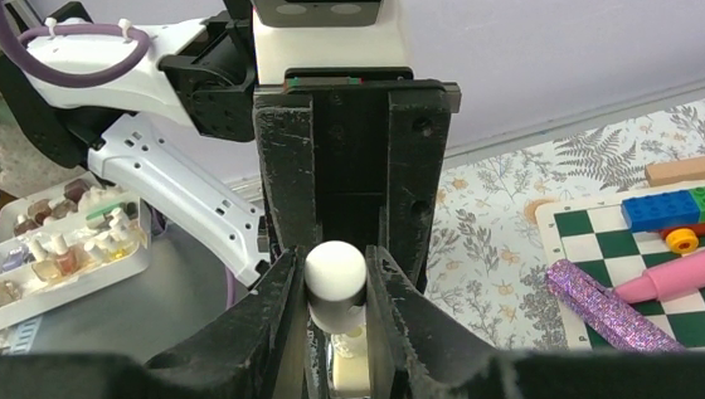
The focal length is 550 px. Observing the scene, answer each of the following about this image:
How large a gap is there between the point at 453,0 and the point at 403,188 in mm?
560

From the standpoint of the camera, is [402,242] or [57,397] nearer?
[57,397]

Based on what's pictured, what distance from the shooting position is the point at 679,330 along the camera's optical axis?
51.6cm

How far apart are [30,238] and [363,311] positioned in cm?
86.0

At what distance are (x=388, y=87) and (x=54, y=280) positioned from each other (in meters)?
0.755

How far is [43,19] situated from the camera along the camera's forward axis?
655 mm

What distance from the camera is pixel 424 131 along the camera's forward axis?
0.196 metres

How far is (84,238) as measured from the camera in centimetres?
80.6

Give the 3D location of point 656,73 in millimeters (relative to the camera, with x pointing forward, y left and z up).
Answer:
(790, -439, 182)

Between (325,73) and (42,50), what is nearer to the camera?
(325,73)

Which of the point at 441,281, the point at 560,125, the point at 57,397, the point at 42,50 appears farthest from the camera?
the point at 560,125

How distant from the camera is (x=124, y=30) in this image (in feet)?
1.227

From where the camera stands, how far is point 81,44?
39.0 cm

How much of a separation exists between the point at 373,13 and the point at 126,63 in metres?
0.193

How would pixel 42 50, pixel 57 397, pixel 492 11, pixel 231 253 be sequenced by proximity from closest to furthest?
pixel 57 397
pixel 42 50
pixel 231 253
pixel 492 11

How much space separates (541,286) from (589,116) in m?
0.311

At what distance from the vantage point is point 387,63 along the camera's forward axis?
0.674 ft

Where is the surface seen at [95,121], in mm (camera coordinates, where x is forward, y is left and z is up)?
(485, 234, 71)

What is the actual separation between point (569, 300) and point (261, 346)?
522 millimetres

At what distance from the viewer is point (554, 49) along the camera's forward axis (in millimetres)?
751

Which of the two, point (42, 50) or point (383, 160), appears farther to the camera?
point (42, 50)

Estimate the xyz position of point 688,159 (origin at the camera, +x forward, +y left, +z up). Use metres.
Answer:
(0.636, -0.389, 0.047)

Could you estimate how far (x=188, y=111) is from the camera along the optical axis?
347mm
